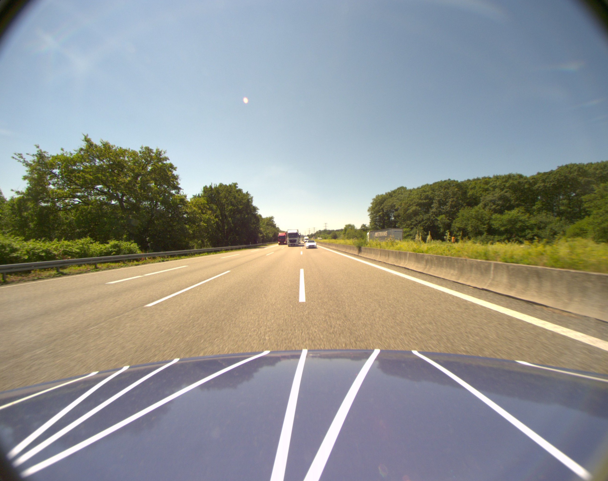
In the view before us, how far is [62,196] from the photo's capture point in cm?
2468

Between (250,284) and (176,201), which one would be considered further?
(176,201)

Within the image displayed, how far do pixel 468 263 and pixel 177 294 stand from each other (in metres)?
9.15

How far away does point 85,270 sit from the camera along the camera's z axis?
41.5ft

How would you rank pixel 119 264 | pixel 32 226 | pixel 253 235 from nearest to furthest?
1. pixel 119 264
2. pixel 32 226
3. pixel 253 235

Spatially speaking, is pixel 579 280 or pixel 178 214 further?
pixel 178 214

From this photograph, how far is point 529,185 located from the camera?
7140 cm

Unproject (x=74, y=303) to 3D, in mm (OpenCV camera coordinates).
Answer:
(-6742, 1748, 6224)

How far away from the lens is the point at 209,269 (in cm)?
1298

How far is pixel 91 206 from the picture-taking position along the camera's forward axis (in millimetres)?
26397

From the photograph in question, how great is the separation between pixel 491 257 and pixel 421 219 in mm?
80158

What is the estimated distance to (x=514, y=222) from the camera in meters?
58.5

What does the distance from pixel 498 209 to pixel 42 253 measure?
96.3 meters

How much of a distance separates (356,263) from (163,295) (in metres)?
10.4

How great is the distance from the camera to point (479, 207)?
6454cm

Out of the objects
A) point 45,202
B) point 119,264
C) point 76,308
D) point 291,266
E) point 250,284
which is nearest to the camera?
point 76,308

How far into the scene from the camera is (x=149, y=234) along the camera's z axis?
2672 cm

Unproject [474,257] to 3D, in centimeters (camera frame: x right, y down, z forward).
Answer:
(540, 47, 680)

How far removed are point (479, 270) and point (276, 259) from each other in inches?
567

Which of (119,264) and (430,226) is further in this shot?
(430,226)

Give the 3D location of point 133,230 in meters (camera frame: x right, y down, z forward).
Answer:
(-21.23, -1.52, 26.36)

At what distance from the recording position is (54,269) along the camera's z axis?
12.3 metres

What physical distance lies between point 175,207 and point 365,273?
27755 millimetres
